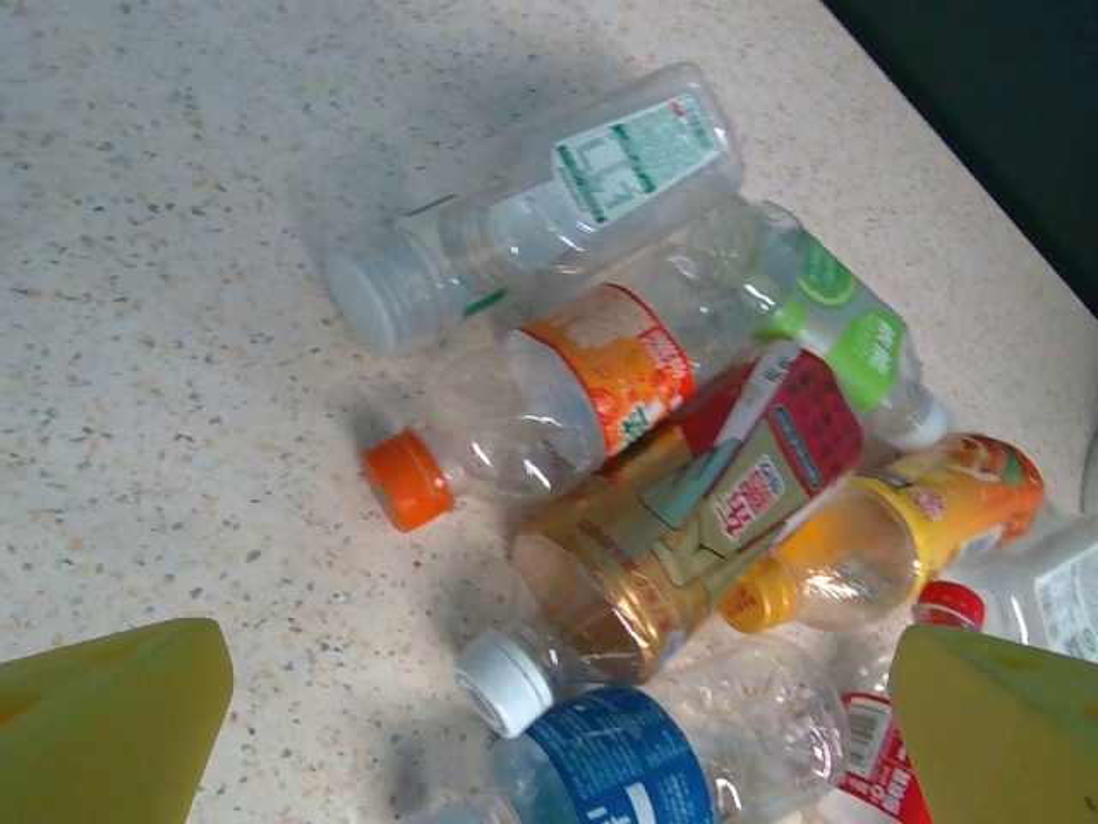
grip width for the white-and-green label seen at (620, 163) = 28 millimeters.
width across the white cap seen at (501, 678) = 30 millimeters.
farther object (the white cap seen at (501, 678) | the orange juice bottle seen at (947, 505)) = The orange juice bottle.
